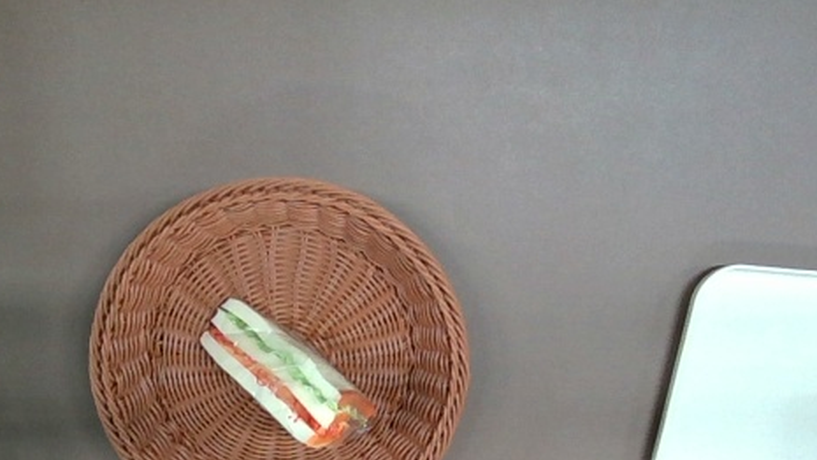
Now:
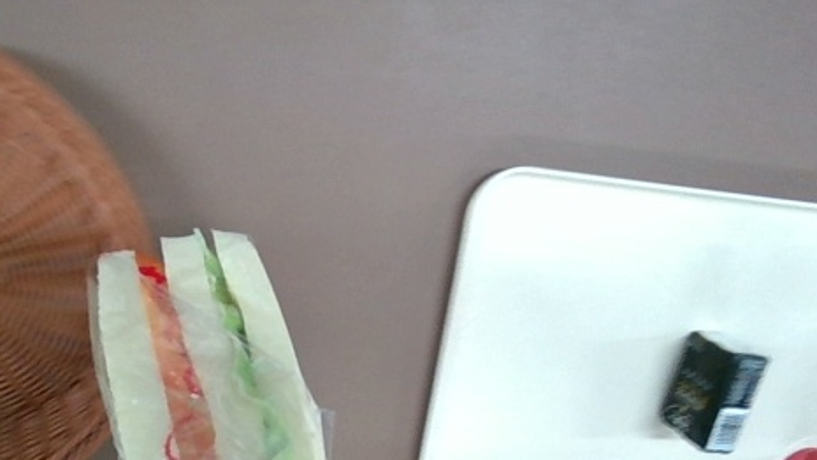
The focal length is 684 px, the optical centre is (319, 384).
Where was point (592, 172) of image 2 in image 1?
[786, 266]
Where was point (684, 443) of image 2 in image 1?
out of view
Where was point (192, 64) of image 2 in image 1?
[487, 196]
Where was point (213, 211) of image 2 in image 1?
[497, 307]
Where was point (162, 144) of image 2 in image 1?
[458, 256]
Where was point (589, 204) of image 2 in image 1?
[784, 290]
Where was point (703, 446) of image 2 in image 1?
out of view
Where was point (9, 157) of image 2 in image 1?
[349, 270]
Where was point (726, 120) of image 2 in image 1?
out of view
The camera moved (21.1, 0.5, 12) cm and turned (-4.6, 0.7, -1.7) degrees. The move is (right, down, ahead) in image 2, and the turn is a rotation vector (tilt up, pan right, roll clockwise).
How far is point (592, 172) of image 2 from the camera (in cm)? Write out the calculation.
In image 1: (786, 266)
Lens distortion: small
Without the rotation = (786, 266) rotated by (4.6, -0.7, 1.7) degrees = (785, 224)
Parallax in x = 785 − 592 = 193 px
Pixels from centre = 785 − 319 = 466 px
Depth = (focal length × move right − pixels from centre × move ahead) / parallax = (684 × 21.1 − 466 × 12) / 193 = (14432.4 − 5592) / 193 = 8840.4 / 193 = 45.8 cm
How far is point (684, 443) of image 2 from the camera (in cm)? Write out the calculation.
In image 1: out of view, so can't triangulate
Estimated depth ≈ 52.7 cm
